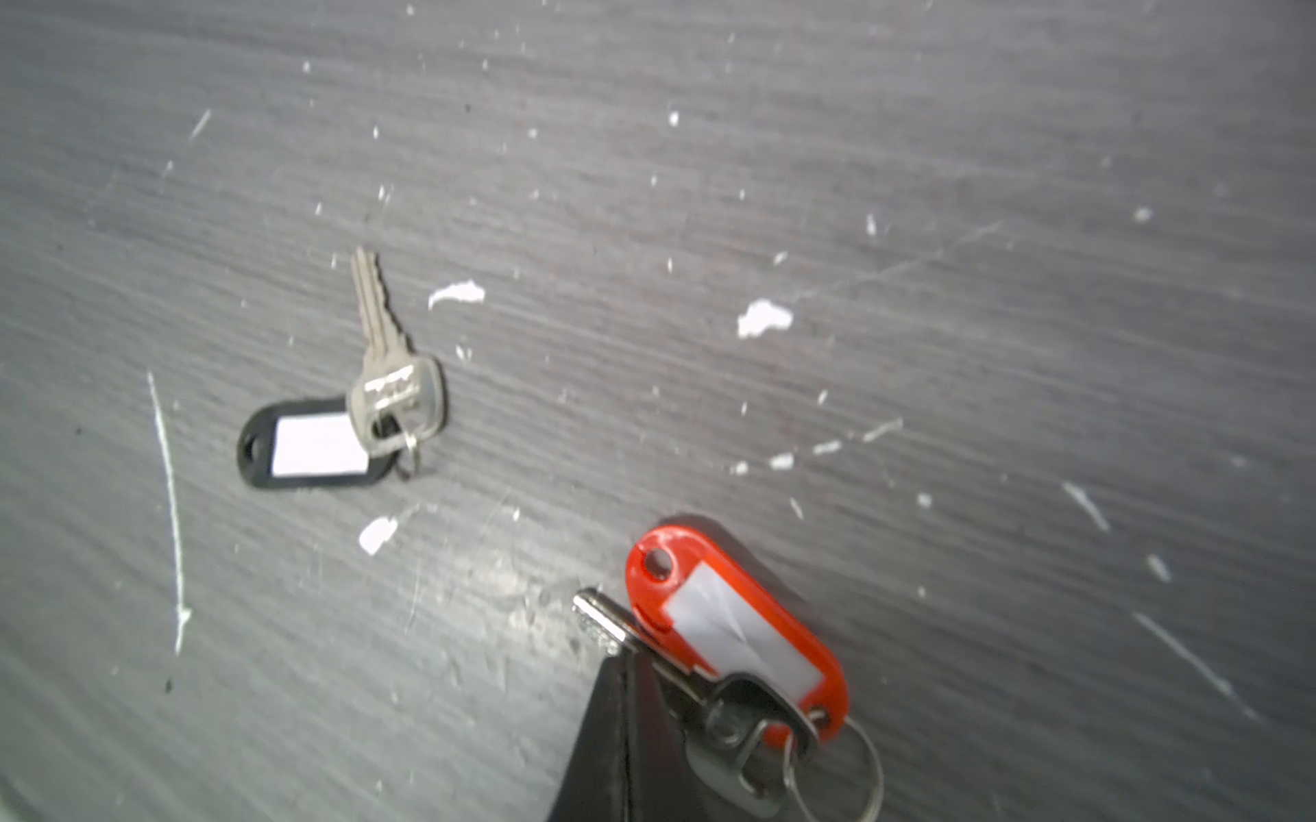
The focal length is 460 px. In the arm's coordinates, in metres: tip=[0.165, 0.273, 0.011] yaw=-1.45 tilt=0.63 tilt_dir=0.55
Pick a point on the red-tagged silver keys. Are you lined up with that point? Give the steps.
Red-tagged silver keys: pixel (732, 627)
Spot straight below the gripper: (639, 674)
Gap right in the picture ~ 0.020 m
Gap up in the picture ~ 0.013 m
Picture right, in the arm's axes = (cos(yaw), sin(yaw)) = (cos(-1.45), sin(-1.45)) = (0.121, -0.993)
Picture up, in the arm's axes = (-sin(yaw), cos(yaw)) = (0.993, 0.121)
Move = gap right * picture right + gap up * picture up = 0.020 * (0.121, -0.993) + 0.013 * (0.993, 0.121) = (0.015, -0.018) m
Goal = tip + move = (0.165, 0.273) + (0.015, -0.018) = (0.180, 0.255) m
Length of the move = sqrt(0.015**2 + (-0.018)**2) = 0.023 m
Lined up (within 0.02 m)? 0.023 >= 0.02, so no
